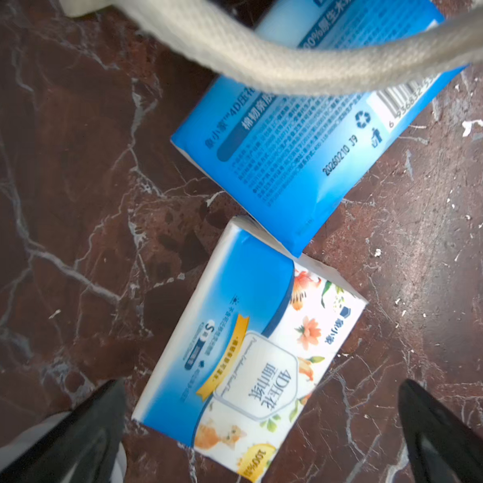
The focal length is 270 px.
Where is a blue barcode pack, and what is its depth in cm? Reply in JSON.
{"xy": [299, 146], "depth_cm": 13.5}
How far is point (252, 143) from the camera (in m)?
0.136
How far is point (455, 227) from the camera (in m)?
0.212
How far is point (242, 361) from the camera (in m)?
0.155
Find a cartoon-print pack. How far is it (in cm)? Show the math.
Position in the image: (248, 367)
Endpoints: (191, 446), (301, 257)
Size in the image = √((301 - 191)² + (446 - 257)²) = 219 px
Real size ≈ 12.9 cm
Depth = focal length × real size / size in the image = 270 × 12.9 / 219 = 15.9 cm
